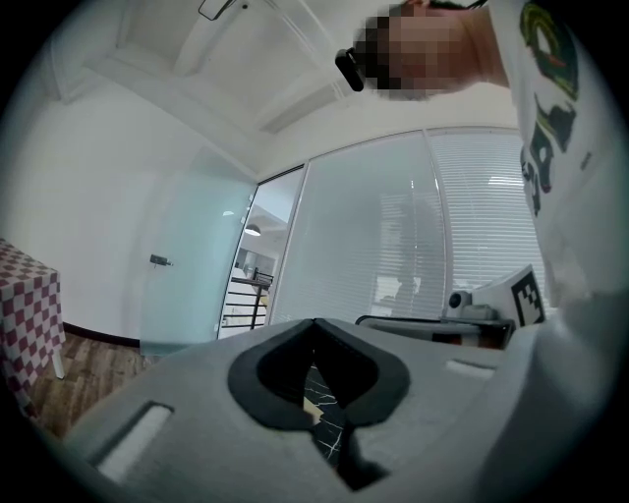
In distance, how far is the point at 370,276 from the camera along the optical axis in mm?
792

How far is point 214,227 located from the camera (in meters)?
1.553

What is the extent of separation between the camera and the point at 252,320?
2328 mm

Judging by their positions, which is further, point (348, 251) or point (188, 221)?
point (188, 221)

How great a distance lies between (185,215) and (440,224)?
215.3 cm

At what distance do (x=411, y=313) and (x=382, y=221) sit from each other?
21.17 inches

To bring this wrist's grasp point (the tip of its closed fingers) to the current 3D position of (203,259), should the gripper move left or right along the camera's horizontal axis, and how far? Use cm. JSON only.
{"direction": "left", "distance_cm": 127.0}

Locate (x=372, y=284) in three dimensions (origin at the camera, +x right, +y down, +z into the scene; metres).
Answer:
(0.321, 0.195, 0.771)

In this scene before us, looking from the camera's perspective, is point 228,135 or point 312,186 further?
point 228,135

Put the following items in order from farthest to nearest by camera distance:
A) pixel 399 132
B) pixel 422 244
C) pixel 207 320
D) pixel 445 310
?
pixel 207 320 → pixel 399 132 → pixel 422 244 → pixel 445 310

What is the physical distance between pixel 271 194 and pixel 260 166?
20.52 inches

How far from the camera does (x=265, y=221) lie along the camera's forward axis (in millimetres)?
3366

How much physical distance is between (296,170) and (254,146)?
1.115 metres

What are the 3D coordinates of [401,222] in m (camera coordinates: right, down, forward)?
(0.499, -0.153, 0.773)

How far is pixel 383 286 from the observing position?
736 mm

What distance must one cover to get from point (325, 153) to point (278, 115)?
156.7cm

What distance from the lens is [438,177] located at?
688mm

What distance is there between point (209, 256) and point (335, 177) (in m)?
1.602

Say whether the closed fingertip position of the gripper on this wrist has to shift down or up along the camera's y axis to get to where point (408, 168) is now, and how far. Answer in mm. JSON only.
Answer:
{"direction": "up", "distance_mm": 595}

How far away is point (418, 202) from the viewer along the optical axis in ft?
2.431

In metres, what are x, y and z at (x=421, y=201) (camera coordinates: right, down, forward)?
(0.619, -0.276, 0.731)

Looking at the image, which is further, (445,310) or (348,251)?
(348,251)

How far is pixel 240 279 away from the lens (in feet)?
7.062

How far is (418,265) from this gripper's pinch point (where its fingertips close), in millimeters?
762

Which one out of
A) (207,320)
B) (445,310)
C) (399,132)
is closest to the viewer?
(445,310)

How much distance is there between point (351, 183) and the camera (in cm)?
105.6

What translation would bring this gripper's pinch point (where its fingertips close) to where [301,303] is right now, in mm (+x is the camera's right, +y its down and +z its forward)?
(-101, 323, 880)
